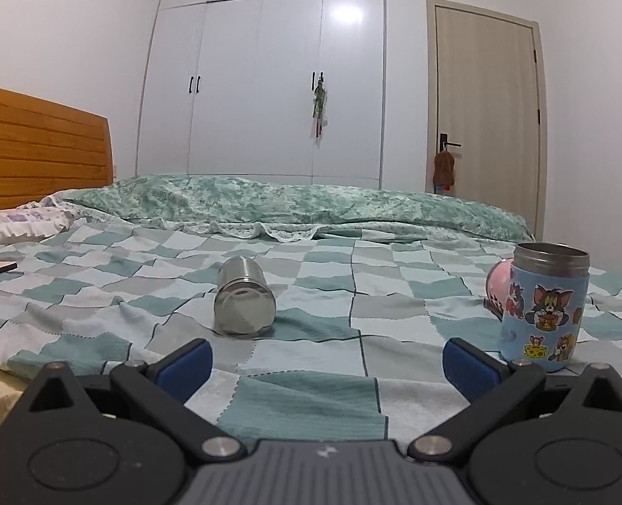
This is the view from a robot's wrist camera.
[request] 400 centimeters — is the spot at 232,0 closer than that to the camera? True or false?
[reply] true
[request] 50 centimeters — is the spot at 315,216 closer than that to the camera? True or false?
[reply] false
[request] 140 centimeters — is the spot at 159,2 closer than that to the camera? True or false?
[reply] false
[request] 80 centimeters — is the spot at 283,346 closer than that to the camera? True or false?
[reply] true
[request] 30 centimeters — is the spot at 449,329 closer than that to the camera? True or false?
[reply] false
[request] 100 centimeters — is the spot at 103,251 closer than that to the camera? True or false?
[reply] true
